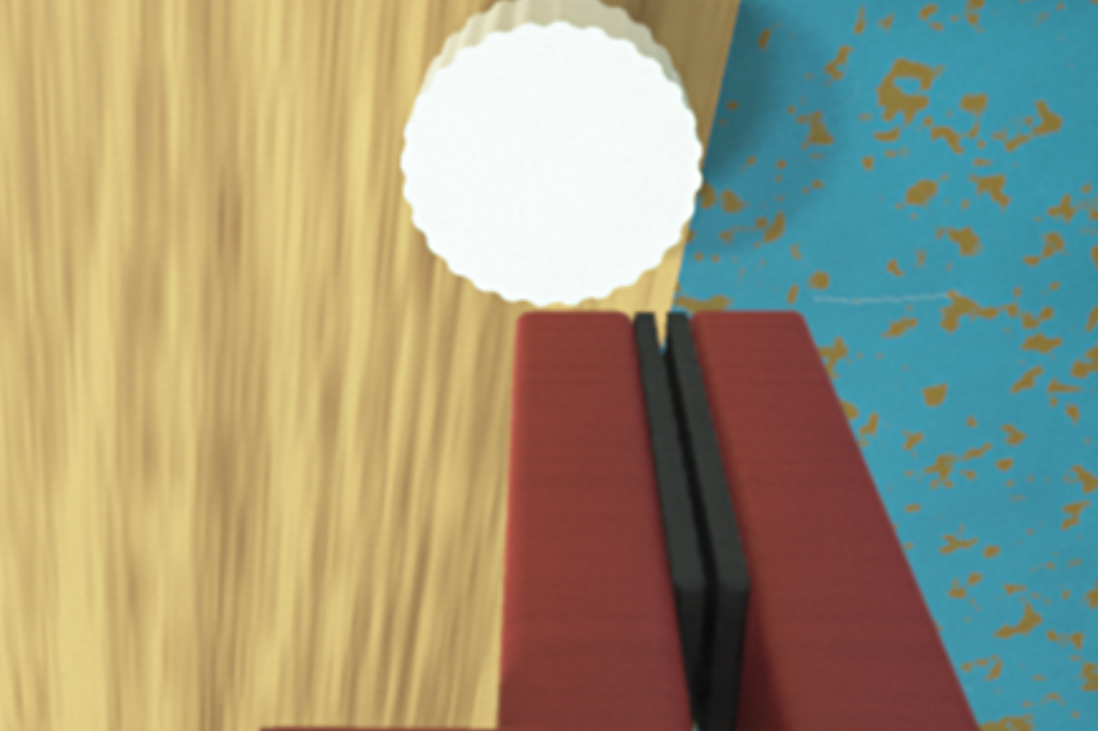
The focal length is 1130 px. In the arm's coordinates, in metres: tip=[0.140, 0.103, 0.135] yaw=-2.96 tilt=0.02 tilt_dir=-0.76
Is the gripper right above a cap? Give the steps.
Cap: at (551, 149)
Where the gripper would land: (624, 169)
Offset right in the picture ≈ -0.011 m
Offset up in the picture ≈ 0.003 m
Picture right, in the arm's axes = (cos(yaw), sin(yaw)) = (cos(-2.96), sin(-2.96)) = (-0.984, -0.181)
Picture up, in the arm's axes = (-sin(yaw), cos(yaw)) = (0.181, -0.984)
Move = offset right × picture right + offset up × picture up = -0.011 × (-0.984, -0.181) + 0.003 × (0.181, -0.984) = (0.011, -0.001) m
Target = tip + move = (0.140, 0.103) + (0.011, -0.001) = (0.151, 0.102) m
Distance to move = √(0.011² + (-0.001)²) = 0.011 m
Lined up (within 0.02 m)? 0.011 < 0.02, so yes
